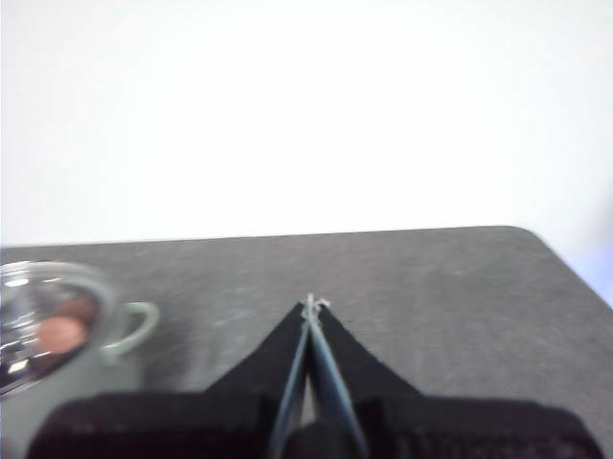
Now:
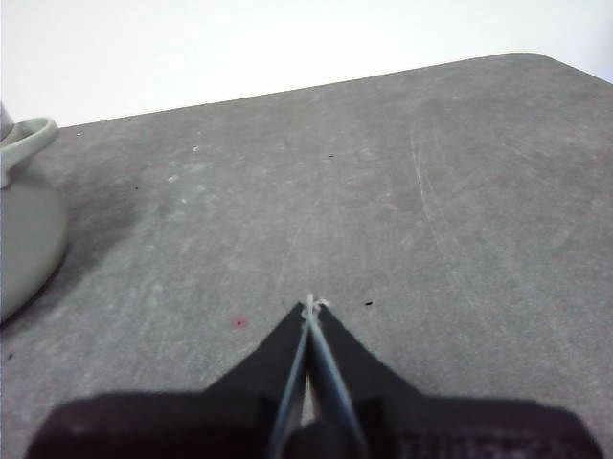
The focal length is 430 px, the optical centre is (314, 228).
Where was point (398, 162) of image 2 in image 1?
[407, 339]
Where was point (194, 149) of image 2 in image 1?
[240, 291]
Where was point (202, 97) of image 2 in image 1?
[248, 230]
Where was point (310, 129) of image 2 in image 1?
[337, 285]
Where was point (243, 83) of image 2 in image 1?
[283, 224]
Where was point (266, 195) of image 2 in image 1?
hidden
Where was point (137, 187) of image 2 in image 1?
[193, 329]
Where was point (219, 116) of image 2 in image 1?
[261, 253]
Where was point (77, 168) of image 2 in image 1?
[142, 296]
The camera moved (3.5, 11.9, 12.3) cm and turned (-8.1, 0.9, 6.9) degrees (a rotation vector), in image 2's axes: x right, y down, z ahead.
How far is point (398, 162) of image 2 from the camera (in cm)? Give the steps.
Match in image 1: (407, 339)
Lens distortion: small
With the camera's turn undone = (407, 339) rotated by (8.1, -0.9, -6.9) degrees = (407, 265)
Shift in y = 265 - 162 = 103 px
Pixels from centre = 265 - 228 = 37 px
Depth = (focal length * move down - pixels from centre * move ahead) / shift = (430 * 11.9 - 37 * 12.3) / 103 = (5117 - 455.1) / 103 = 4661.9 / 103 = 45.3 cm
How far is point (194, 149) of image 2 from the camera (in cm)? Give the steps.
Match in image 1: (240, 291)
Lens distortion: small
With the camera's turn undone = (240, 291) rotated by (8.1, -0.9, -6.9) degrees = (238, 239)
Shift in y = 239 - 149 = 90 px
Pixels from centre = 239 - 228 = 11 px
Depth = (focal length * move down - pixels from centre * move ahead) / shift = (430 * 11.9 - 11 * 12.3) / 90 = (5117 - 135.3) / 90 = 4981.7 / 90 = 55.4 cm
